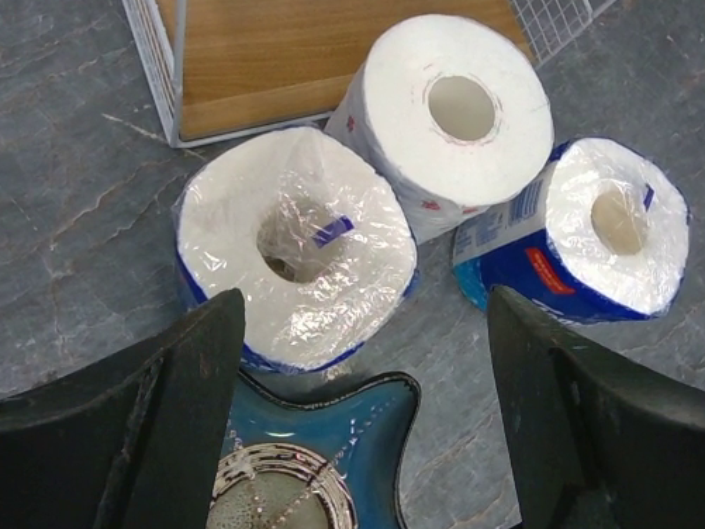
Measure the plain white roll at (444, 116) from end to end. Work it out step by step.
Actual span ≈ 10.7 cm
Edge pixels: (379, 38), (512, 197)
Apparent span = √((512 - 379)² + (197 - 38)²) = 207 px
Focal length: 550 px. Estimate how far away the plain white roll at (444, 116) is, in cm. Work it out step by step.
Depth = focal length · actual span / apparent span = 550 · 10.7 / 207 = 28.4 cm
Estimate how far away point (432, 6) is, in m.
0.43
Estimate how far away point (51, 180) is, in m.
0.32
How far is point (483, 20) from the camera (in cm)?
44.7
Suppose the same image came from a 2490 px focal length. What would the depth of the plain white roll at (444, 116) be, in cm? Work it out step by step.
Depth = focal length · actual span / apparent span = 2490 · 10.7 / 207 = 128.7 cm
